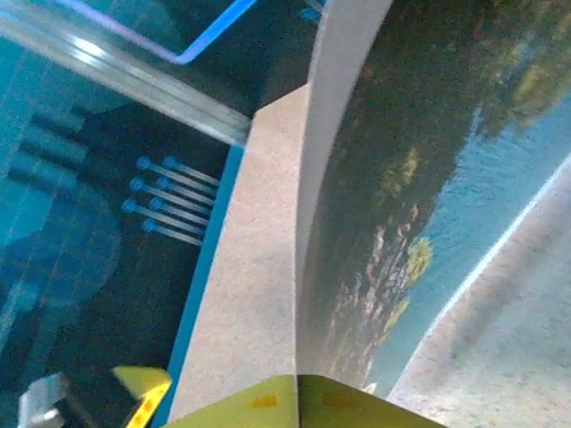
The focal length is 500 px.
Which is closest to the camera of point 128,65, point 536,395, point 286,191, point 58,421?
point 536,395

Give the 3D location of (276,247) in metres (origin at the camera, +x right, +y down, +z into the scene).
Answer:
(-0.011, 0.042, 0.617)

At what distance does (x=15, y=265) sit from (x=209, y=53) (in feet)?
1.305

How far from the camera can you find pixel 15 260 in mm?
682

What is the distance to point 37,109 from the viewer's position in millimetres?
718

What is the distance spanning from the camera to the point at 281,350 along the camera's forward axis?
530 mm

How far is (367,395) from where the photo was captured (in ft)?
0.261

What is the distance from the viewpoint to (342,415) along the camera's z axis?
0.073 meters

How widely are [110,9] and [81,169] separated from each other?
0.232 m

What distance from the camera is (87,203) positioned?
743mm

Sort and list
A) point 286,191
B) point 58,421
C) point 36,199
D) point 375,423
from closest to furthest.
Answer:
point 375,423
point 58,421
point 286,191
point 36,199

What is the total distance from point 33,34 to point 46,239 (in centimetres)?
29.6

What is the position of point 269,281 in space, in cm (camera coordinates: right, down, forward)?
(-2.0, 8.2, 60.2)

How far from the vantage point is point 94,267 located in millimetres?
739

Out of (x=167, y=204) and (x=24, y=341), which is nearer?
(x=24, y=341)

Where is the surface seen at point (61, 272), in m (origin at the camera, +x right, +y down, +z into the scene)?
(-0.321, 0.085, 0.712)

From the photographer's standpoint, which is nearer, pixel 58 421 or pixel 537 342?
pixel 537 342

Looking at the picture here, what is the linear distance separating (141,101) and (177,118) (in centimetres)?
6.5

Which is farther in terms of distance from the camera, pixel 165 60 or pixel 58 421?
pixel 165 60

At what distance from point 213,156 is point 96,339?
35.2 cm

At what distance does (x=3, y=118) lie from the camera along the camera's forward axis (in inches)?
27.26

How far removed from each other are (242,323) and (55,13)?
511mm

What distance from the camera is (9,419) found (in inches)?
25.85
